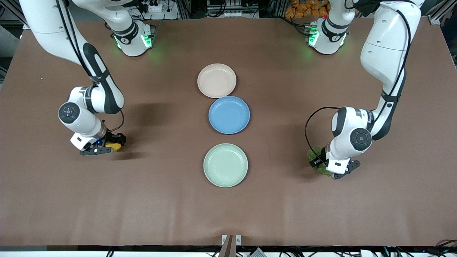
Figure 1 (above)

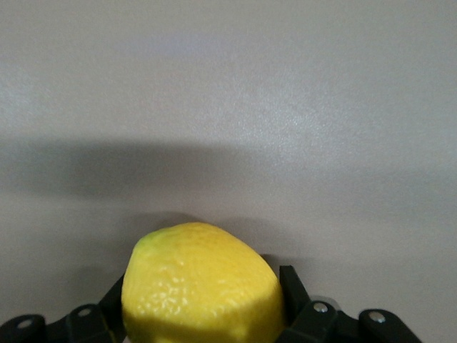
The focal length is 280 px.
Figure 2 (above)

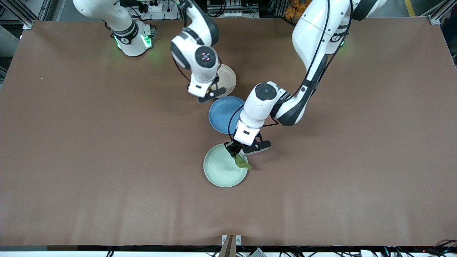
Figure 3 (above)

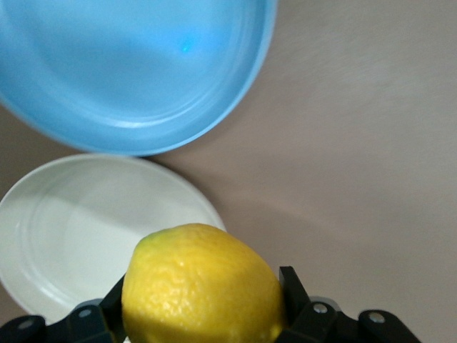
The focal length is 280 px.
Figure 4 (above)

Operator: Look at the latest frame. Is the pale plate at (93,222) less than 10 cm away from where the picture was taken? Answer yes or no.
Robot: no
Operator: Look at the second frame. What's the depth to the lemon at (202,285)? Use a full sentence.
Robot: In camera coordinates, the lemon at (202,285) has a depth of 10.9 cm.
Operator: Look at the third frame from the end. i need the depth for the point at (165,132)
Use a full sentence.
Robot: Looking through the camera, the point at (165,132) is about 15.2 cm away.
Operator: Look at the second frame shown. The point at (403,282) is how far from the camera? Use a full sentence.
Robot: The estimated depth of the point at (403,282) from the camera is 17.1 cm.
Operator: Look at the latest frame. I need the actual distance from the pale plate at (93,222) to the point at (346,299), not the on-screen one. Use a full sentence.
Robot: The distance of the pale plate at (93,222) from the point at (346,299) is about 26.0 cm.
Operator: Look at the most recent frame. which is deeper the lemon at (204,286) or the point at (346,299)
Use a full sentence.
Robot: Of the lemon at (204,286) and the point at (346,299), the one with the larger depth is the point at (346,299).
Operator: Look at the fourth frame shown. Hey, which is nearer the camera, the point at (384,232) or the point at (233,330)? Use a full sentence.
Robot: Checking the point at (384,232) against the point at (233,330), the one with less depth is the point at (233,330).
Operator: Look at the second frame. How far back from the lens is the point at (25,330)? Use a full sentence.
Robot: The point at (25,330) is at a depth of 9.5 cm.
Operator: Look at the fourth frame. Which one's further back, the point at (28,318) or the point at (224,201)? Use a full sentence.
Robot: Of the point at (28,318) and the point at (224,201), the one with the larger depth is the point at (224,201).
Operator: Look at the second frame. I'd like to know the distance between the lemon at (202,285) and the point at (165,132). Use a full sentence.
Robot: The lemon at (202,285) and the point at (165,132) are 8.4 cm apart.
